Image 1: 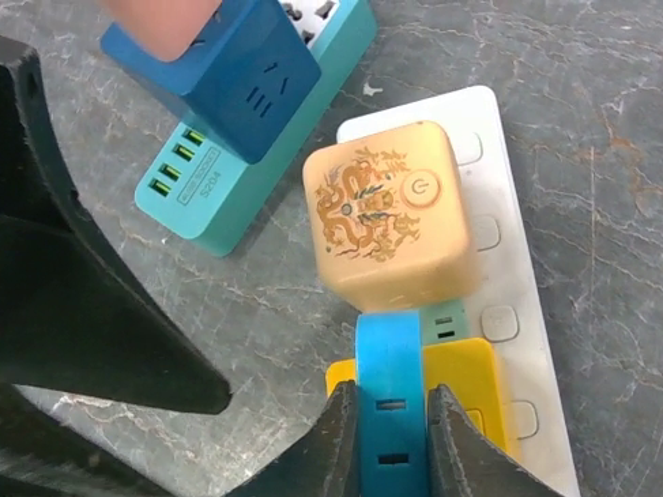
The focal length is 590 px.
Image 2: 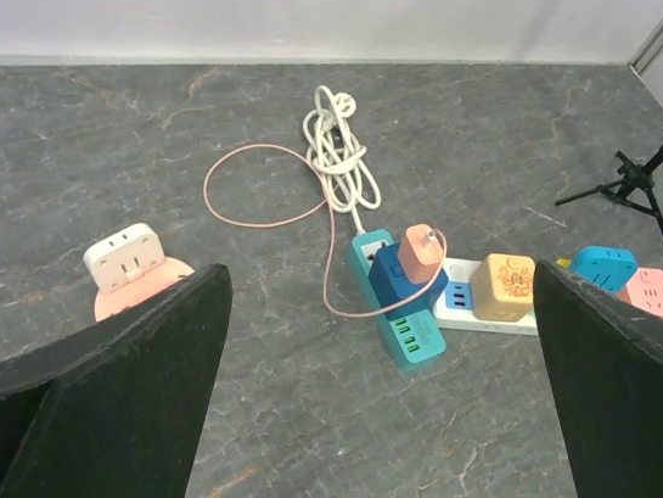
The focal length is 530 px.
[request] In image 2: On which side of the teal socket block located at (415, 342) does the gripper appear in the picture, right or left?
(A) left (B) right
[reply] A
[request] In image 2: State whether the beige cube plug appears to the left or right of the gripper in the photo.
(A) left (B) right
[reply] B
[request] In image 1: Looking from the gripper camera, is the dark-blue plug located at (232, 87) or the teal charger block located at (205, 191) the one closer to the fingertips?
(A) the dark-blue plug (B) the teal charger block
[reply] A
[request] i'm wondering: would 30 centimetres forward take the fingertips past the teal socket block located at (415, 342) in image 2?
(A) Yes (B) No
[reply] A
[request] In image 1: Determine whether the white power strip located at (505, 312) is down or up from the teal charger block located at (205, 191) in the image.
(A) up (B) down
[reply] B
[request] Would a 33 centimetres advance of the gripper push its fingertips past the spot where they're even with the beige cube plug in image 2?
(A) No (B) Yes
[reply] B
